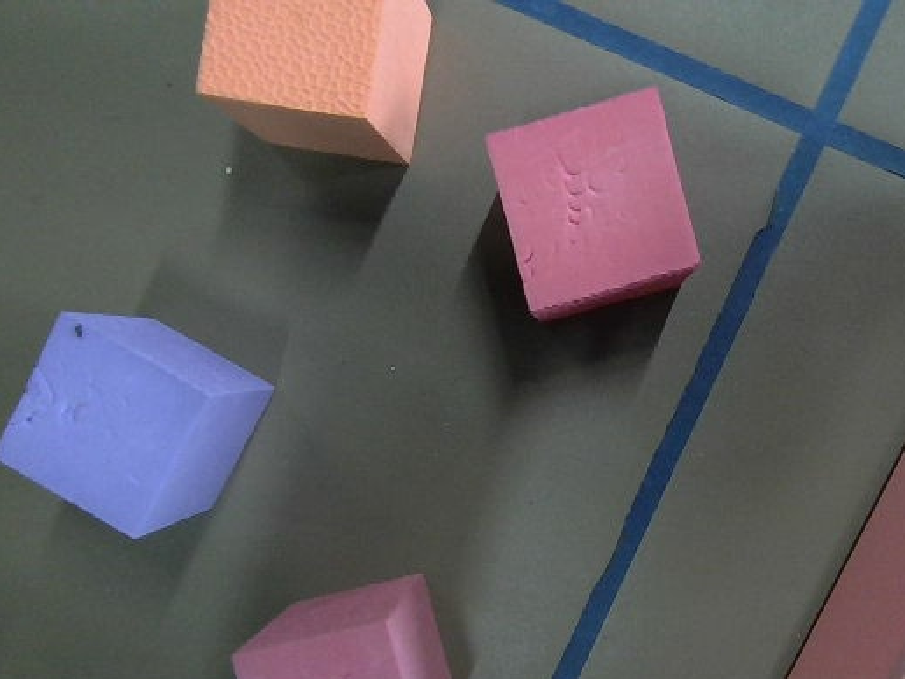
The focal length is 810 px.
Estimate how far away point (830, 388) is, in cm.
32.7
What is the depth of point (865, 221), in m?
0.322
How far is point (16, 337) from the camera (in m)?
0.343
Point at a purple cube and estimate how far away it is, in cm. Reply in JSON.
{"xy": [134, 421], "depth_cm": 28.4}
